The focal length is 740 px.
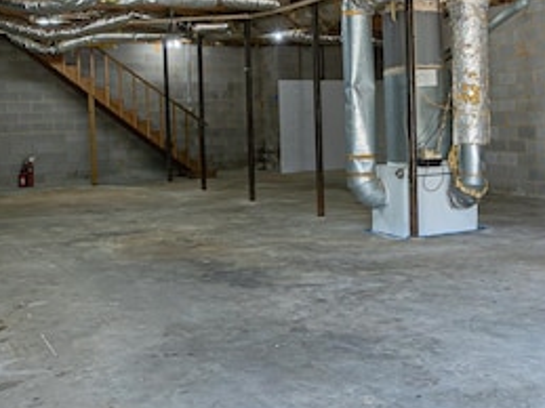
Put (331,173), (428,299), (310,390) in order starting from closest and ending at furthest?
(310,390) < (428,299) < (331,173)

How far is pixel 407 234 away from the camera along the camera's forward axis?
581 centimetres

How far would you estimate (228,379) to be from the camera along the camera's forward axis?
9.89 feet

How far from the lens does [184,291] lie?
4.50 metres

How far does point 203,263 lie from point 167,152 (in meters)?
6.56

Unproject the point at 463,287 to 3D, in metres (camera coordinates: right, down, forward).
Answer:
(1.09, 0.47, 4.16)

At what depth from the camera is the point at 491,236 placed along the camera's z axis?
5675 mm

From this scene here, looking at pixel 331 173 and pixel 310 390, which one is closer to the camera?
pixel 310 390

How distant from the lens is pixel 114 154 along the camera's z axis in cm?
1223

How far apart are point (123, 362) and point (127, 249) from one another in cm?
272

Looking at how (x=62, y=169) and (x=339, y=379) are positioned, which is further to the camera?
(x=62, y=169)

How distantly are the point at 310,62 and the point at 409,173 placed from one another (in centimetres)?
735

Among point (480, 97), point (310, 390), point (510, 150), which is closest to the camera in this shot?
point (310, 390)

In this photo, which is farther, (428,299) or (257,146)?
(257,146)

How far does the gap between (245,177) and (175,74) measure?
2230 mm

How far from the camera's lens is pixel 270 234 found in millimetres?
6312

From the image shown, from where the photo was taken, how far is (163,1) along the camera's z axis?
24.1 feet

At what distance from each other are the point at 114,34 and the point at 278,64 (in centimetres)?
348

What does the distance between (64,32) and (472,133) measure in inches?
238

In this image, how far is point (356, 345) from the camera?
10.8 feet

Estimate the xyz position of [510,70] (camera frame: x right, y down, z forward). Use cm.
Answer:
(274, -153, 809)

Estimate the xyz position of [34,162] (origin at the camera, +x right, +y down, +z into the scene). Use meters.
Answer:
(-3.49, -0.67, 11.79)

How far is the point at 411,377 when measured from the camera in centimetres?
287
